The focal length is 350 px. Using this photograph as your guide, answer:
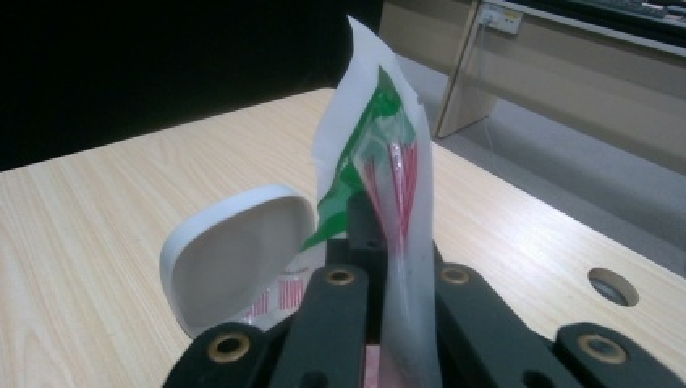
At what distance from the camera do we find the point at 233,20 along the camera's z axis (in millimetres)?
871

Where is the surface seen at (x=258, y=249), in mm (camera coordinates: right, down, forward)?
(-40, 26, 165)

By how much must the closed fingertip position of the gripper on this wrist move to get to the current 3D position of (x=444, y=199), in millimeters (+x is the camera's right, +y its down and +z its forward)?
(125, 1, 352)

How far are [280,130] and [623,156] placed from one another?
93.98 inches

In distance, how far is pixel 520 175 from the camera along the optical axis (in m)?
1.806

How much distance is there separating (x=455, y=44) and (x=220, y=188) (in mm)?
1597

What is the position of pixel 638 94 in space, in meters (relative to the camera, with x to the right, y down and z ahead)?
(1.125, -0.378, 1.328)

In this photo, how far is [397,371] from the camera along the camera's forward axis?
0.230ft

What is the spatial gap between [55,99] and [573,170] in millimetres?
2196

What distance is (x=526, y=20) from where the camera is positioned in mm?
1433

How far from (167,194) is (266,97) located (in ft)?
2.425

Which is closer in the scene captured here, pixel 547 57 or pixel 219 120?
pixel 219 120

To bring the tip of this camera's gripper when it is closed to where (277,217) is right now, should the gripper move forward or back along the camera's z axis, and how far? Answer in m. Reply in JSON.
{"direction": "forward", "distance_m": 0.048}

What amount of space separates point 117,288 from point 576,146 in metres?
2.462

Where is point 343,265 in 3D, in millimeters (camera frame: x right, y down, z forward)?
(0, 15, 75)

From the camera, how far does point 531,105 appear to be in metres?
1.596

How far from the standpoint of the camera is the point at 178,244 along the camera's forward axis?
13.0cm

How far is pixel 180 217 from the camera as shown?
380 mm

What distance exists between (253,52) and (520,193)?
783 mm

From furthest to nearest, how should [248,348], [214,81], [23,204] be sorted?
[214,81] → [23,204] → [248,348]

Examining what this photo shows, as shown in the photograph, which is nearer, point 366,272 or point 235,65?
point 366,272

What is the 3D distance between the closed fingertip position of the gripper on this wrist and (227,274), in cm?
8.2

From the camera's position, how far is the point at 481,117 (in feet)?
7.037

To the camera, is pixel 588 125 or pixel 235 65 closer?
pixel 235 65

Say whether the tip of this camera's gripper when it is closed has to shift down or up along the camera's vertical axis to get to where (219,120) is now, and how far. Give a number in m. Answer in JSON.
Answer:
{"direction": "up", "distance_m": 0.120}

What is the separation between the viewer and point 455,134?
6.687ft

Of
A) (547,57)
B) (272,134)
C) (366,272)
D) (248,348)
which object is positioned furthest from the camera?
(547,57)
